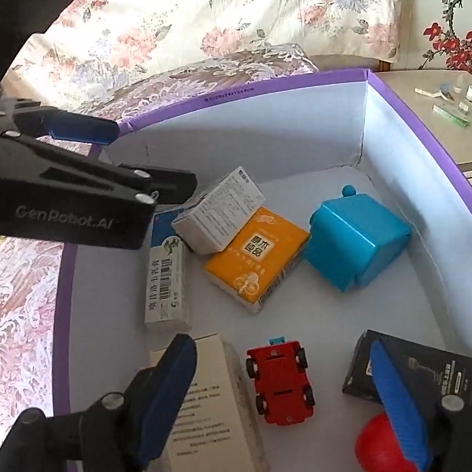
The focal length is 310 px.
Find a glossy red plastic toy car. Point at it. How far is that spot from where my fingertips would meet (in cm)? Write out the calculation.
Where the fingertips would meet: at (284, 357), depth ≈ 12.9 cm
Glossy red plastic toy car: at (281, 383), depth ≈ 18.0 cm
Forward = object depth − fingertip depth = 18.0 − 12.9 = 5.1 cm
Right of the fingertips ≈ -0.2 cm
Down from the fingertips ≈ 3.1 cm
Straight-line distance = √(forward² + right² + down²) = √(5.1² + (-0.2)² + 3.1²) = 6.0 cm
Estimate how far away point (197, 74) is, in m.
0.441
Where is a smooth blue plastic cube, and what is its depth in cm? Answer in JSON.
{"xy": [356, 244], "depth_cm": 20.8}
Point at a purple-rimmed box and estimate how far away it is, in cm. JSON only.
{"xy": [467, 191], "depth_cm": 14.7}
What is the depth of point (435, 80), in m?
0.648
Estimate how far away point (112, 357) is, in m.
0.184
